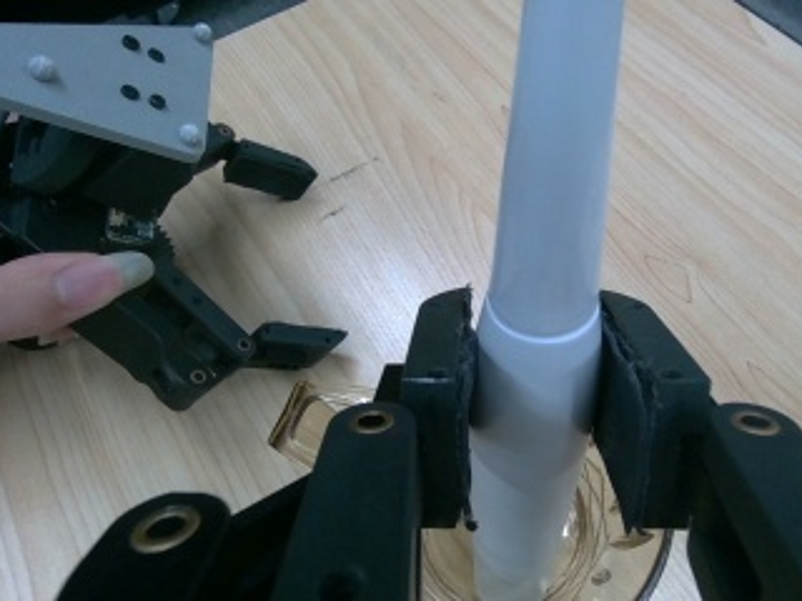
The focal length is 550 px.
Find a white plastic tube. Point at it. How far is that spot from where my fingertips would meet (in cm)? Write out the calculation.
Where the fingertips would meet: at (525, 331), depth ≈ 11.2 cm
White plastic tube: at (555, 189), depth ≈ 7.4 cm
Ahead = object depth - fingertip depth = 7.4 - 11.2 = -3.8 cm
Right of the fingertips ≈ 0.1 cm
Down from the fingertips ≈ -2.2 cm
Total distance = √(ahead² + right² + down²) = √((-3.8)² + 0.1² + (-2.2)²) = 4.4 cm
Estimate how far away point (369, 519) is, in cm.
5.5
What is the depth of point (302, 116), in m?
0.320
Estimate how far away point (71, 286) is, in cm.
16.4
